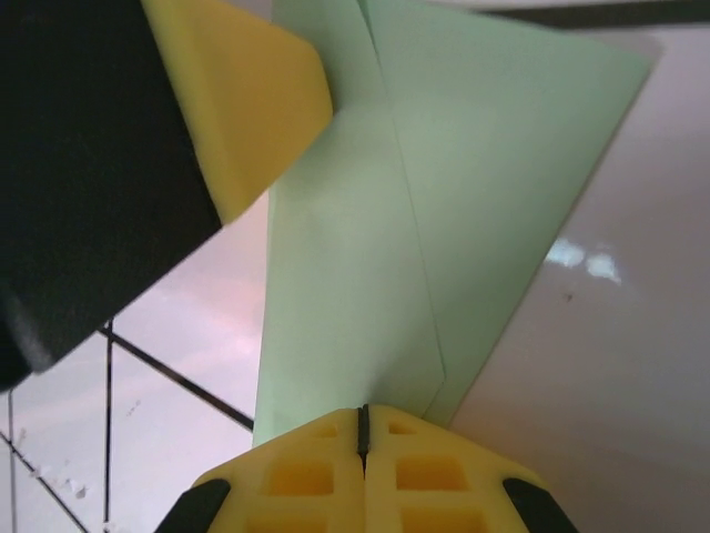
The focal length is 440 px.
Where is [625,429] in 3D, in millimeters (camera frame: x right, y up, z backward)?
(43, -25, -69)

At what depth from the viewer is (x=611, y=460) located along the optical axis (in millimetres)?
71

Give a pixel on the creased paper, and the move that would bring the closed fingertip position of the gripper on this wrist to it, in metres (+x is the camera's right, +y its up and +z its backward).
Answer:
(367, 254), offset (0.001, 0.038, 0.000)

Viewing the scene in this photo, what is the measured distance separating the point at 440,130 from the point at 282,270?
50 mm

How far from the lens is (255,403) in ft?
0.390

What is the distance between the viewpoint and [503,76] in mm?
74

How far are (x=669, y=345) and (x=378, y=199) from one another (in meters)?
0.056

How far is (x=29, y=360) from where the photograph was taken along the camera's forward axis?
0.063m

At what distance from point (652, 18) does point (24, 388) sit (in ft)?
0.905

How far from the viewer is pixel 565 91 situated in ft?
0.226

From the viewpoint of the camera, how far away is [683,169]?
62mm

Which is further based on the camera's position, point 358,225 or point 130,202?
point 358,225

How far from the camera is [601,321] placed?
7.0cm

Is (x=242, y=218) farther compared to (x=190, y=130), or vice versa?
(x=242, y=218)

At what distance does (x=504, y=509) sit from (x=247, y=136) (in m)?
0.064

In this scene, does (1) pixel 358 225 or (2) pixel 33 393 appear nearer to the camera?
(1) pixel 358 225

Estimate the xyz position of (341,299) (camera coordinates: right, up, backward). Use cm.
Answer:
(-0.3, -0.6, -9.9)

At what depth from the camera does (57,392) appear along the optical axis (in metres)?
0.195
